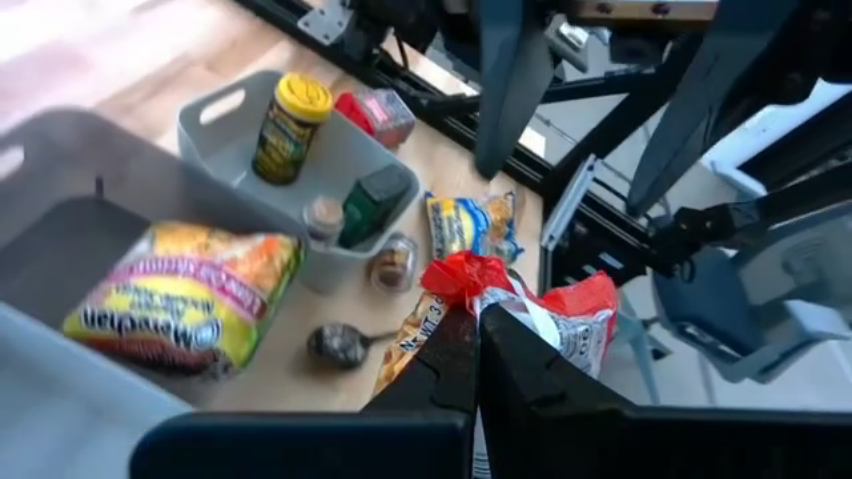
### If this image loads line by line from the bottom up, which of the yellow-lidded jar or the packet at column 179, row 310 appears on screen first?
The packet.

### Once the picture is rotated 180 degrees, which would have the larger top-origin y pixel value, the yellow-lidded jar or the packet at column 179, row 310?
The yellow-lidded jar.

